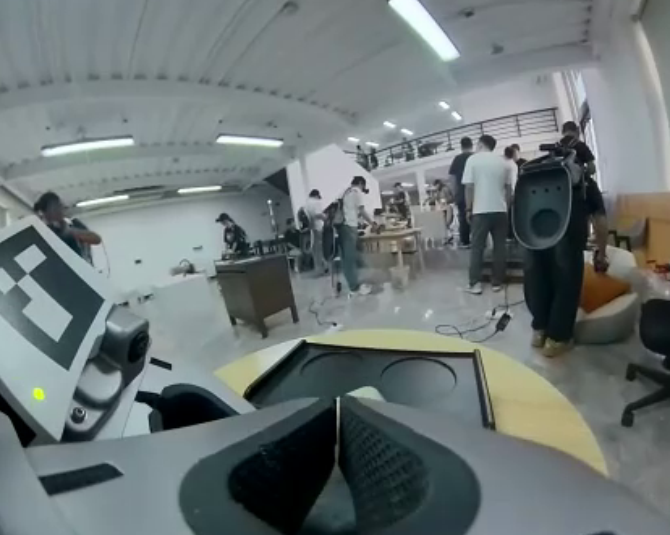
Between point (117, 210) and point (271, 324), the one that comes first in depth is point (271, 324).
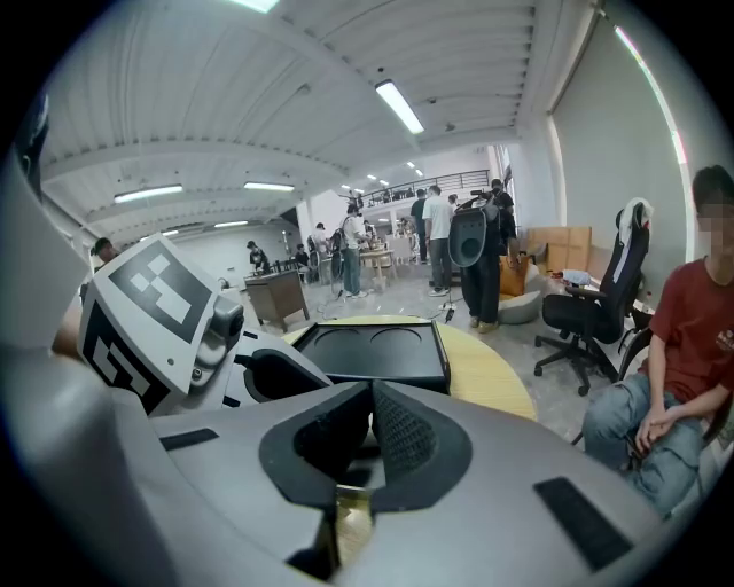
Between point (496, 273) and point (453, 319), the one that comes first in depth is point (496, 273).
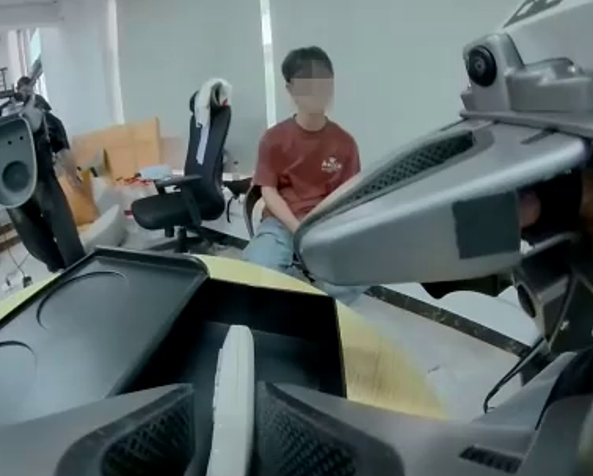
Between point (245, 183) and point (57, 228), the one that comes first in depth is point (57, 228).
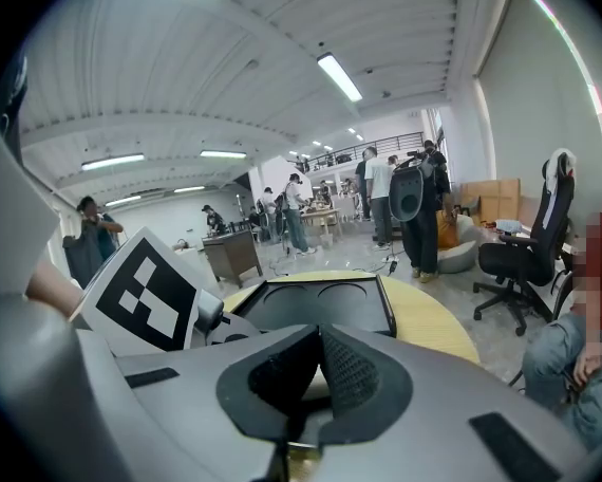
Between point (301, 242) and point (324, 307), the one that comes first in depth is point (324, 307).
